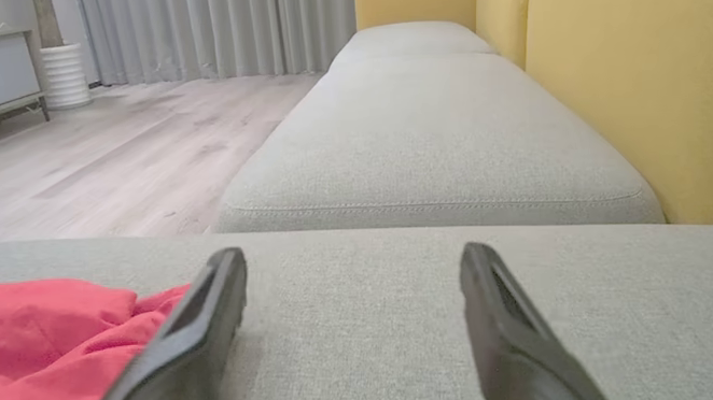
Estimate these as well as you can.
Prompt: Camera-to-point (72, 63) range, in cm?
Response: 320.5

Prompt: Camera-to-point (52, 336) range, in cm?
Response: 26.4

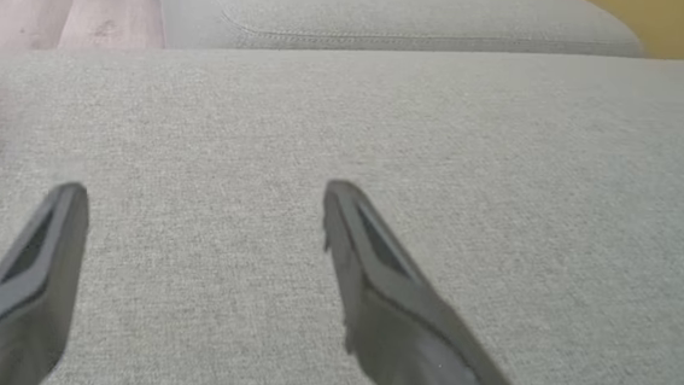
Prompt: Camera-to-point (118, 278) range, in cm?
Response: 21.6

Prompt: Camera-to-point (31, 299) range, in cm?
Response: 7.2

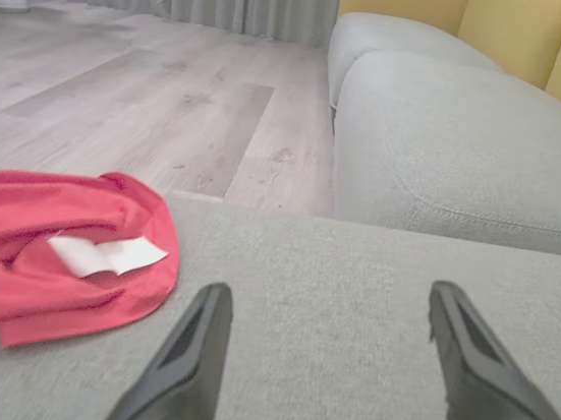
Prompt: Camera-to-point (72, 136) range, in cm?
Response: 148.0

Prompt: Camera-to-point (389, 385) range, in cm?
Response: 22.9

